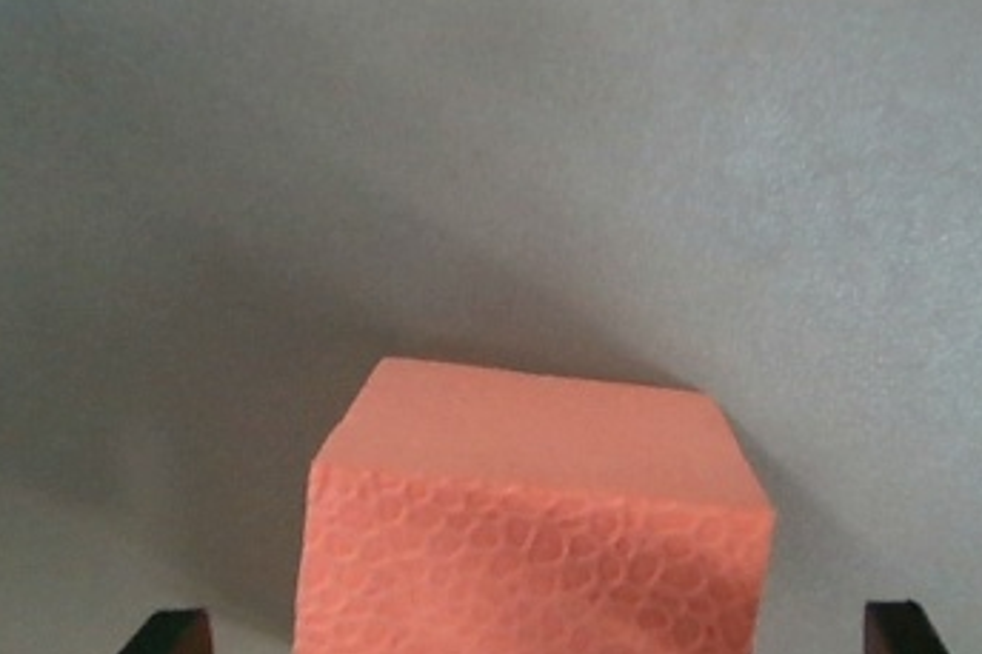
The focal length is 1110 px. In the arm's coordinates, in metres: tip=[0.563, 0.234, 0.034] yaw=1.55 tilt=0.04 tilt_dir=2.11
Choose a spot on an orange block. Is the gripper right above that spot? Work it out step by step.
Orange block: at (523, 629)
Going straight down, the gripper lands at: (542, 620)
Gap right in the picture: about -0.002 m
Gap up in the picture: about 0.010 m
Picture right, in the arm's axes = (cos(yaw), sin(yaw)) = (cos(1.55), sin(1.55)) = (0.021, 1.000)
Picture up, in the arm's axes = (-sin(yaw), cos(yaw)) = (-1.000, 0.021)
Move = gap right * picture right + gap up * picture up = -0.002 * (0.021, 1.000) + 0.010 * (-1.000, 0.021) = (-0.010, -0.002) m
New position = tip + move = (0.563, 0.234) + (-0.010, -0.002) = (0.553, 0.232) m
Distance to move = sqrt((-0.010)^2 + (-0.002)^2) = 0.010 m
Lined up (within 0.02 m)? 0.010 < 0.02, so yes
